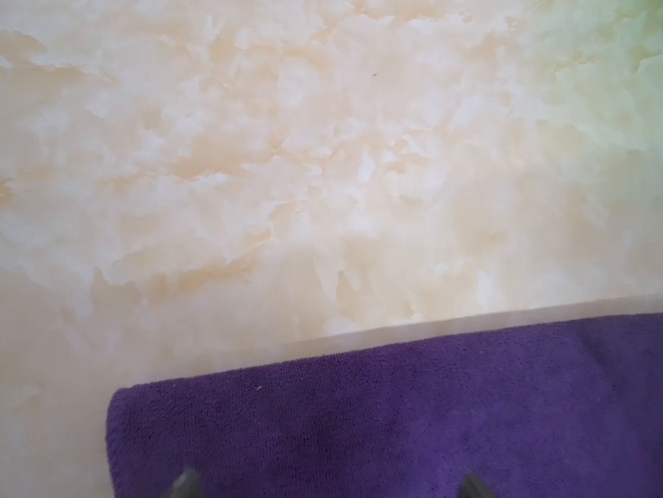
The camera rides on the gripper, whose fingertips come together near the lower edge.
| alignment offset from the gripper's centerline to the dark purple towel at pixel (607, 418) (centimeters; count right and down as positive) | (12.9, 3.2) |
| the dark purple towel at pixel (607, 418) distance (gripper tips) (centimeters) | 14.4 |
